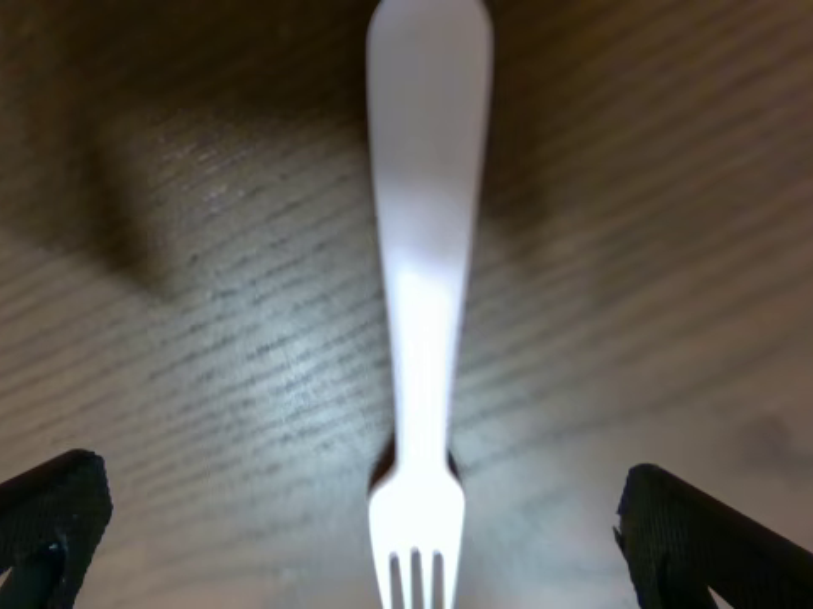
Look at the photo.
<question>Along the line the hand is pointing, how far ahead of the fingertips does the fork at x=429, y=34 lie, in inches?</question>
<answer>Around 1.5 inches forward.</answer>
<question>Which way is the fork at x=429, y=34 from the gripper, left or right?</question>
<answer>Right!</answer>
